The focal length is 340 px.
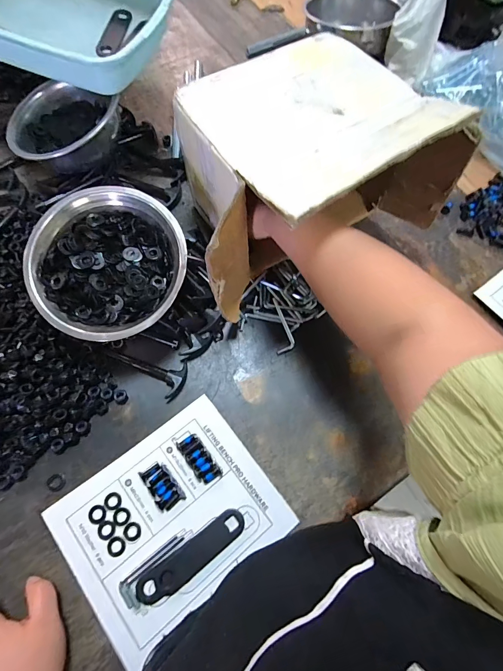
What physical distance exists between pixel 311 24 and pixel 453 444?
2.346ft

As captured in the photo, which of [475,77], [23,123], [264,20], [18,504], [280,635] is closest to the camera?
[280,635]

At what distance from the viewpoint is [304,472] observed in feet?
1.39

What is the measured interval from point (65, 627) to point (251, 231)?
1.576 ft

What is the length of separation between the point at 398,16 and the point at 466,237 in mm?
362

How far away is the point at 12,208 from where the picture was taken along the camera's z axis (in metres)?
0.52

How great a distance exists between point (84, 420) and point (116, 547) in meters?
0.15

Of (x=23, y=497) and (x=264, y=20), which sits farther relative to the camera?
(x=264, y=20)

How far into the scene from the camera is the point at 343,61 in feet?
1.35

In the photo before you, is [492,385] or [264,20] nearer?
[492,385]

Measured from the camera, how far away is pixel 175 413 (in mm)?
441

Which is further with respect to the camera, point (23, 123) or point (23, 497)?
point (23, 123)

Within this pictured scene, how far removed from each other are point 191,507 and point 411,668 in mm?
276

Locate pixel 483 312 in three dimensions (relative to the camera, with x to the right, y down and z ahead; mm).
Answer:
(352, -34, 520)

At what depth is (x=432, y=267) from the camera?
539 mm

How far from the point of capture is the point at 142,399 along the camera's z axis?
1.459ft

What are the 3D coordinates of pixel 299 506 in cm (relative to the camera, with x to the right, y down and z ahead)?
(5.7, 20.5, 41.0)

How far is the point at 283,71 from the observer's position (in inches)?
16.17

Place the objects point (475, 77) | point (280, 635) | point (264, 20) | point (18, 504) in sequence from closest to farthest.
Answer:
point (280, 635)
point (18, 504)
point (475, 77)
point (264, 20)

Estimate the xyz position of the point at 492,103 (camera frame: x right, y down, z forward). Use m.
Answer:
(0.435, -0.418, 0.617)

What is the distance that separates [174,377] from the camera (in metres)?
0.44

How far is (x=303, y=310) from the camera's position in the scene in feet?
1.63

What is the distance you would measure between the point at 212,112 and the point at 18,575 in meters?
0.56
